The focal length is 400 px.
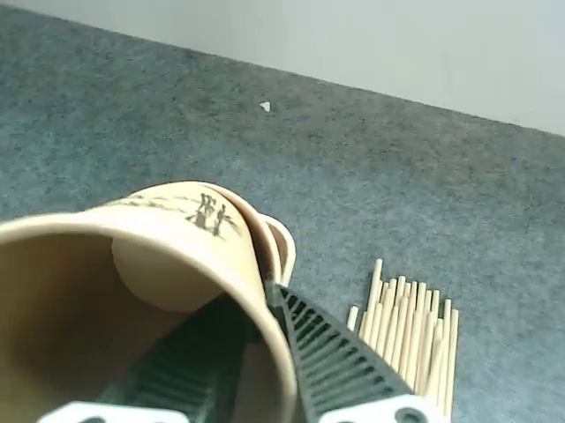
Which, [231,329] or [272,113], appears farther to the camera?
[272,113]

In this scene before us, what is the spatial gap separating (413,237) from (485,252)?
61 mm

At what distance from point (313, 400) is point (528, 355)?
0.301 metres

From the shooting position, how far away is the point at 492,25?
0.302 m

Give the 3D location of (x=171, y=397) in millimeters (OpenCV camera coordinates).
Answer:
(-24, 37, 80)

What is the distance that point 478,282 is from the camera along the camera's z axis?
13.03 inches

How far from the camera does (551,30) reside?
0.294 metres

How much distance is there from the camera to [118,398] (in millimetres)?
77

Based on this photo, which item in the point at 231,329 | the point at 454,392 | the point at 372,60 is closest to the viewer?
the point at 231,329

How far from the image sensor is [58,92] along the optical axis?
38.6 centimetres

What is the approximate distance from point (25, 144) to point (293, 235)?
0.259 metres

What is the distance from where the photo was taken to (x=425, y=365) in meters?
0.304

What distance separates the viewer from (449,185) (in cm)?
36.4

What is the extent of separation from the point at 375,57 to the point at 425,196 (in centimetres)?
13.4

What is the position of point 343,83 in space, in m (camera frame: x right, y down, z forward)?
(0.051, -0.130, 0.402)

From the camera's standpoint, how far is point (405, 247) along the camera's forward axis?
1.116 ft
